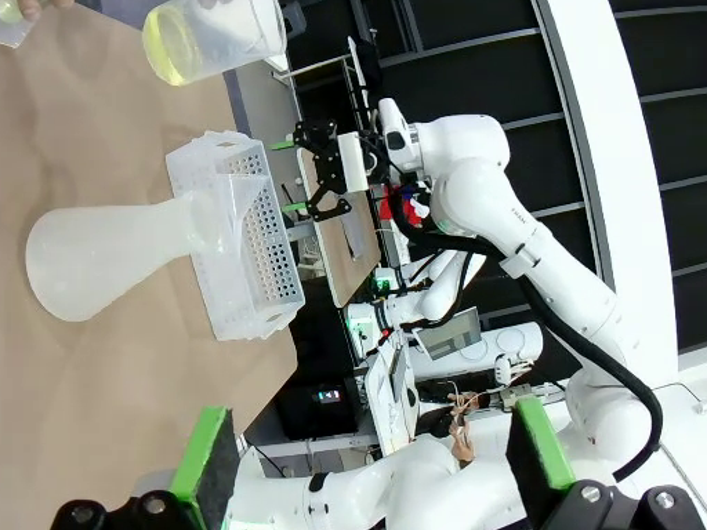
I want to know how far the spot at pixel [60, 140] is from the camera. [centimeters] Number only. 43.6
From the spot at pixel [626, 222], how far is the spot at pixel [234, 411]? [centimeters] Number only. 420.4
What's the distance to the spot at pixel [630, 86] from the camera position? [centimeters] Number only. 375.9
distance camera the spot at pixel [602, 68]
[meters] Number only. 3.789
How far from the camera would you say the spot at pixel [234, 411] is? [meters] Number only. 0.667
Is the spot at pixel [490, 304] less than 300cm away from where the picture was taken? nope
